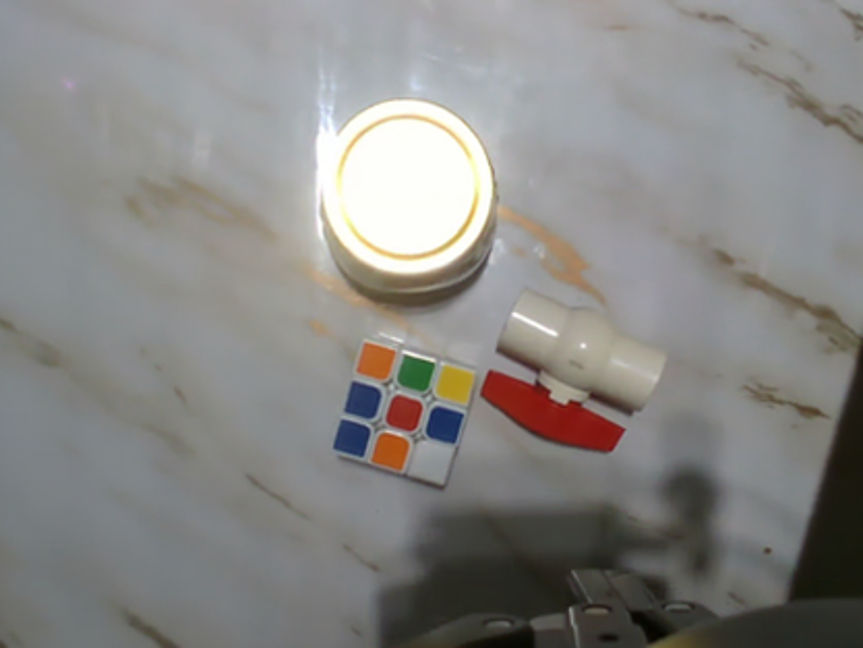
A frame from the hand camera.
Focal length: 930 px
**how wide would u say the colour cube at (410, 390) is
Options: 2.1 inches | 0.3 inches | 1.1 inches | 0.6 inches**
2.1 inches

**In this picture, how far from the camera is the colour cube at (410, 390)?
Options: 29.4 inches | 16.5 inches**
16.5 inches

